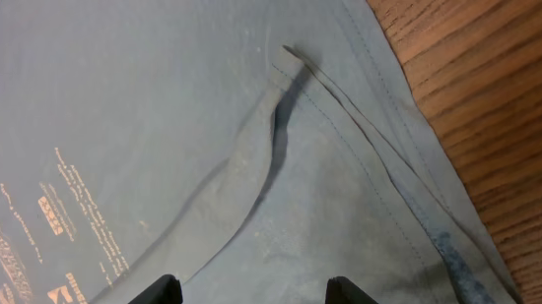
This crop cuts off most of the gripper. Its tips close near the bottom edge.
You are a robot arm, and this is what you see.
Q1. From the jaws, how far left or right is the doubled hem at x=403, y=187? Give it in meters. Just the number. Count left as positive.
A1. -0.072

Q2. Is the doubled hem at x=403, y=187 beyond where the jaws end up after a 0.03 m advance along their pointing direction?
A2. Yes

